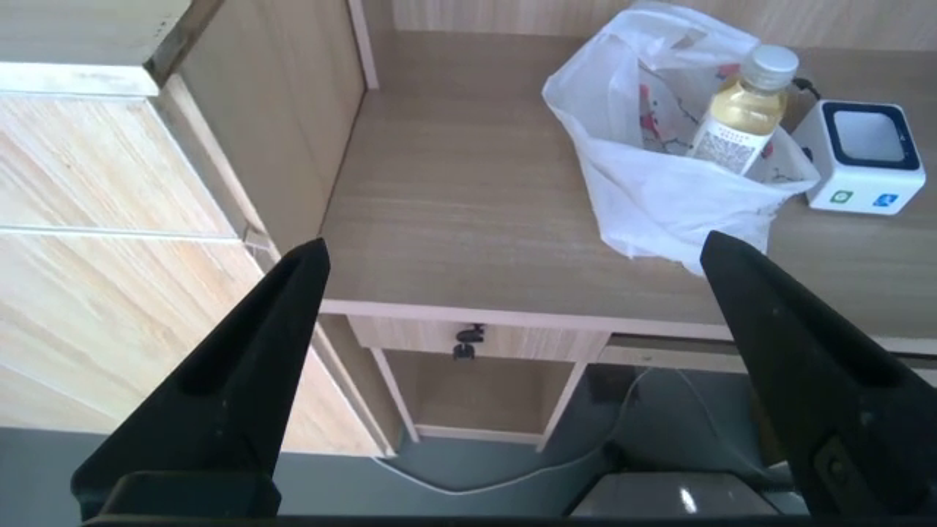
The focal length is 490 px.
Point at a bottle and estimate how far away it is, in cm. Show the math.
Pixel: (750, 100)
Endpoints: (717, 92), (779, 122)
Size in pixels = sqrt((779 - 717)**2 + (122 - 92)**2) = 69 px
Real size ~ 5.6 cm
Depth = focal length * real size / size in pixels = 490 * 5.6 / 69 = 39.8 cm
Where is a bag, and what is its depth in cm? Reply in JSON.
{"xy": [630, 92], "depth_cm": 58.3}
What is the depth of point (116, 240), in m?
0.383
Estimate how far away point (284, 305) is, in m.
0.104
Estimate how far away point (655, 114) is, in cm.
59.3
